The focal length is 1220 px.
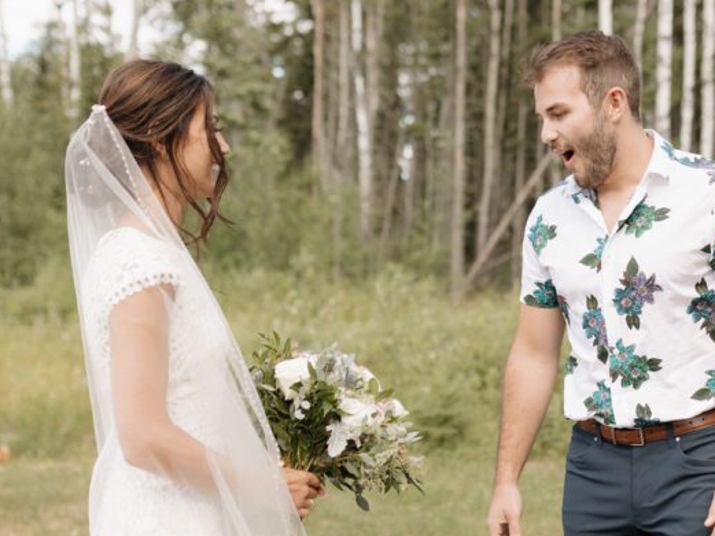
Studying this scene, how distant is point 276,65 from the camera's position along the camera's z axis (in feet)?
115

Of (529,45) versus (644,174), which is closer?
(644,174)

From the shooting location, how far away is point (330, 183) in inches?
933

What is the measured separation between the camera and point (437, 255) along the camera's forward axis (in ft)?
79.7

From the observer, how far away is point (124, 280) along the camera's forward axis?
2.80 m

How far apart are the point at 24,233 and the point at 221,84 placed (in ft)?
27.1

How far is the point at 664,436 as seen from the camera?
3.21 m

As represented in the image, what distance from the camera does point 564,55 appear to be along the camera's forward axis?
3.32m

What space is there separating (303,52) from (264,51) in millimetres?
7338

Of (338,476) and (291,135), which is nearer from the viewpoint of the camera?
(338,476)

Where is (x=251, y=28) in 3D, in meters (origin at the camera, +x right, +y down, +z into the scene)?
(-2.48, -5.70, 29.61)

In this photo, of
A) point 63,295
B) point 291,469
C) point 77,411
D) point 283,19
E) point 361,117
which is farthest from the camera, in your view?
point 283,19

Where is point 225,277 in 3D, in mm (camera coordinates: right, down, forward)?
(-2149, 167, 20250)

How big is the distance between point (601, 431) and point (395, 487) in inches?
24.0

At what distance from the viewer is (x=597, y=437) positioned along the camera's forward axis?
11.1 ft

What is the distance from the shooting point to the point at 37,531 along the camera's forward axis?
884 cm

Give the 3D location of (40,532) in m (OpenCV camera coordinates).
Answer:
(-2.25, 1.89, 8.80)

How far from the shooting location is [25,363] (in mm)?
14423

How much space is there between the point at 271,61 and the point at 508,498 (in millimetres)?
29651

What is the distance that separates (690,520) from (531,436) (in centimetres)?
67

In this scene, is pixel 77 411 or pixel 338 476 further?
pixel 77 411

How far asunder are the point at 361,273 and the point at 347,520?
13296 mm

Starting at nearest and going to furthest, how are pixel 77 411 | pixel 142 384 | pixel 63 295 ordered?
pixel 142 384 < pixel 77 411 < pixel 63 295
